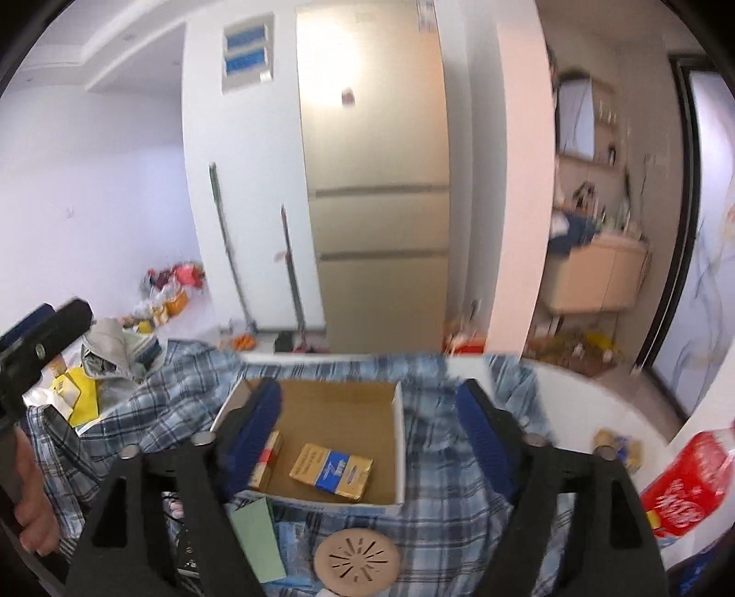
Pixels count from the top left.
In this image, which is closer: the shallow cardboard box near [398, 436] or the blue plaid shirt near [441, 519]?
[a] the blue plaid shirt
[b] the shallow cardboard box

[a]

Range to the green card near [258, 537]?
[a] 7.7 inches
[b] 4.3 inches

[a]

is pixel [423, 200] more distant from the lens than the gold-and-blue soft pack near [332, 469]
[a] No
[b] Yes

[b]

how far away is pixel [143, 193] from the camera in this shot
[a] 84.3 inches
[b] 138.8 inches
[c] 376.4 inches
[d] 228.5 inches

[a]

At what distance from the camera does pixel [188, 345] appear?
[a] 31.3 inches
[b] 18.7 inches

[b]

Now find how far pixel [139, 244] is from pixel [188, 345].
[a] 64.0 inches
[b] 110.8 inches
[c] 21.3 inches
[d] 36.9 inches

[b]

Find the distance between pixel [139, 244] and the camera.
[a] 88.2 inches
[b] 185.2 inches
[c] 60.9 inches
[d] 127.8 inches

[a]

Identify whichever of pixel [496, 271] and pixel [537, 399] lies farther from the camera.
[a] pixel [496, 271]
[b] pixel [537, 399]

[a]

